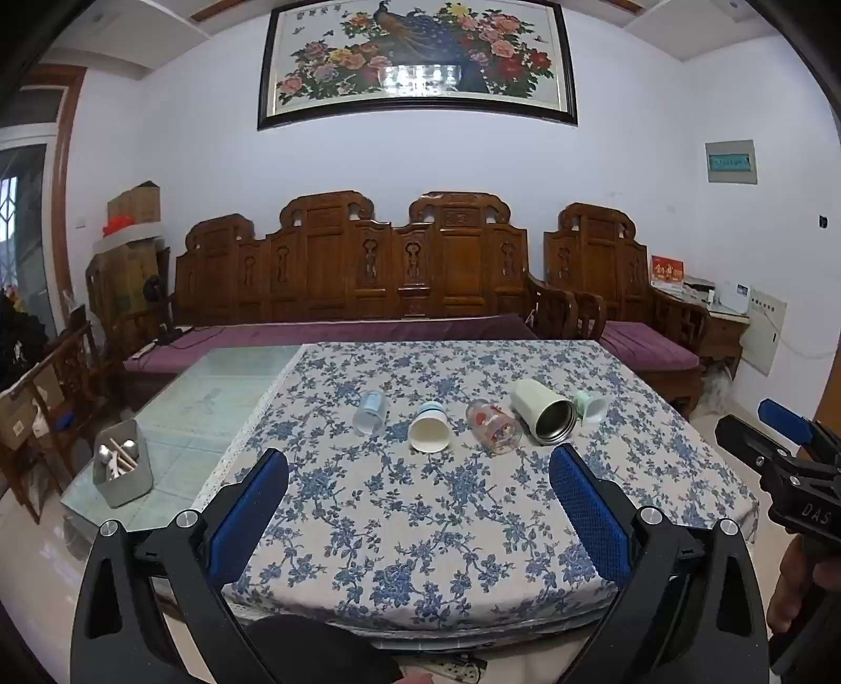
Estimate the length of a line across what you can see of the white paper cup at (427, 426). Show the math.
True span: about 6.6 cm
Edges: (409, 426), (449, 426)
Span in pixels = 449 - 409 = 40 px
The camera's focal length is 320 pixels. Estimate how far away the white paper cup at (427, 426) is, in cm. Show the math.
Distance = focal length * true span / span in pixels = 320 * 6.6 / 40 = 52.8 cm
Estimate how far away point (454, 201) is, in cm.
151.7
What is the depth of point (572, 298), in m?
1.070
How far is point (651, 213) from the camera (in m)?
1.476
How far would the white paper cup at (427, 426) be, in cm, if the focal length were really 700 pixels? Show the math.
Distance = focal length * true span / span in pixels = 700 * 6.6 / 40 = 115.5 cm
